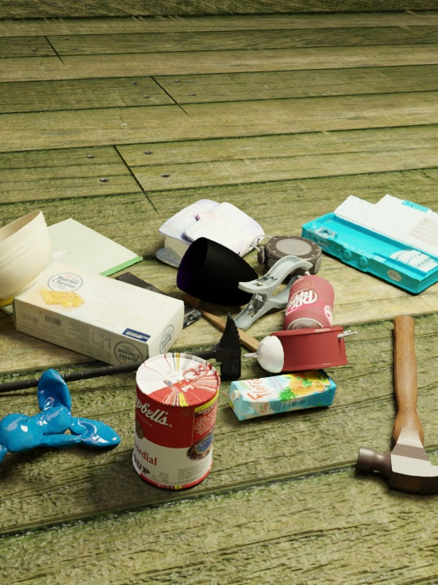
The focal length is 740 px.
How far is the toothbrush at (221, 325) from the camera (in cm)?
103.6
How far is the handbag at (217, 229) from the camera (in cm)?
120.7
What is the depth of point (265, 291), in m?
1.059
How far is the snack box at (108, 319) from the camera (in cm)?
99.8
